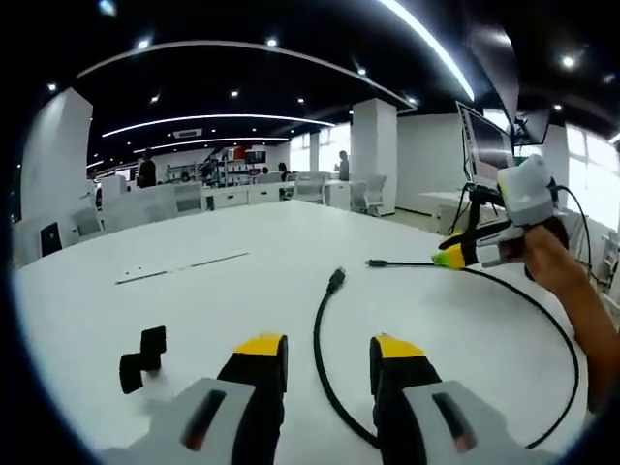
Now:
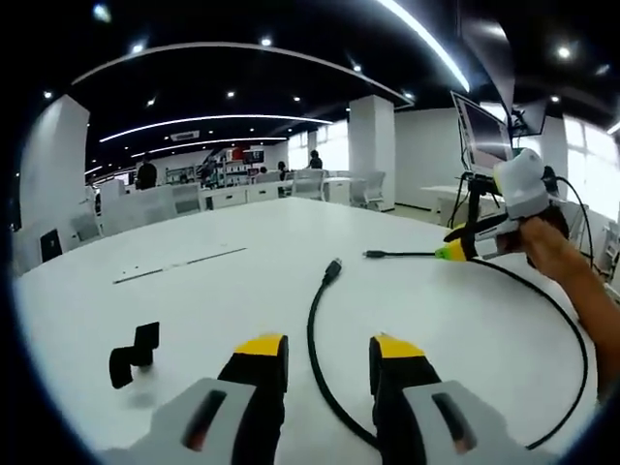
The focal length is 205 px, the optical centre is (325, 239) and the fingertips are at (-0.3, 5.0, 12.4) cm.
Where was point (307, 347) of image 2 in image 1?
[314, 354]
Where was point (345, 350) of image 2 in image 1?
[348, 356]
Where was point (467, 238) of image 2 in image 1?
[468, 244]
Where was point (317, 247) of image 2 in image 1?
[320, 253]
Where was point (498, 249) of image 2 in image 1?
[500, 256]
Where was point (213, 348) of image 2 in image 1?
[217, 352]
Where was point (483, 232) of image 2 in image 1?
[485, 239]
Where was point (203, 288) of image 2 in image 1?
[208, 292]
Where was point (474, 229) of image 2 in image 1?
[474, 235]
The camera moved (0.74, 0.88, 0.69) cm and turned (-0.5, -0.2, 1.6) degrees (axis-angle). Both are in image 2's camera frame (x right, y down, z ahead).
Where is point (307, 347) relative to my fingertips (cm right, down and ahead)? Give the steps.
Same point in image 1: (314, 354)
Lens distortion: too large to triangulate
Estimated depth ≈ 14.6 cm
Right of the camera ≈ -1.4 cm
Down from the camera ≈ 8.6 cm
From the fingertips = (right, down, depth) - fingertips = (-1.4, 8.6, 14.6) - (-0.3, 5.0, 12.4) = (-1.1, 3.6, 2.2) cm
Is that point where the fingertips would close? no
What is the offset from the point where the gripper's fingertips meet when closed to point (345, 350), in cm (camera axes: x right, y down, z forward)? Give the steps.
Same point in image 1: (348, 356)
Lens distortion: too large to triangulate
Estimated depth ≈ 14.7 cm
Right of the camera ≈ 1.6 cm
Down from the camera ≈ 8.9 cm
From the fingertips = (right, down, depth) - fingertips = (1.6, 8.9, 14.7) - (-0.3, 5.0, 12.4) = (1.9, 3.9, 2.3) cm
Is that point where the fingertips would close? no
